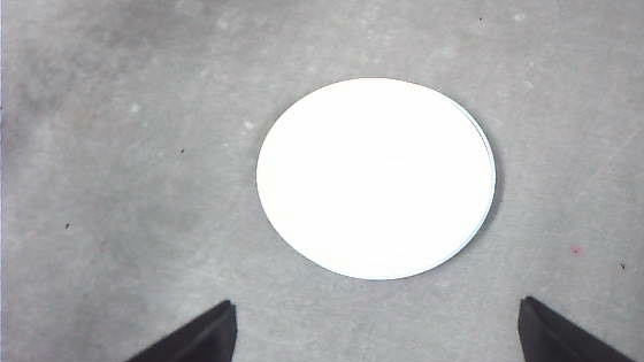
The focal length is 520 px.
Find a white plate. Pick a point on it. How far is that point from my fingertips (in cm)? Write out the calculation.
Where the fingertips would meet: at (381, 315), depth: about 12.3 cm
White plate: at (376, 170), depth: about 48.6 cm
Forward = object depth - fingertip depth = 48.6 - 12.3 = 36.3 cm
Right of the fingertips: about -0.2 cm
Down from the fingertips: about -4.9 cm
Distance = sqrt(forward^2 + right^2 + down^2) = sqrt(36.3^2 + (-0.2)^2 + (-4.9)^2) = 36.6 cm
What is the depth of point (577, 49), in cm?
54.1
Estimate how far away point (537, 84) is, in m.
0.524
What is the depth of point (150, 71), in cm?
56.2
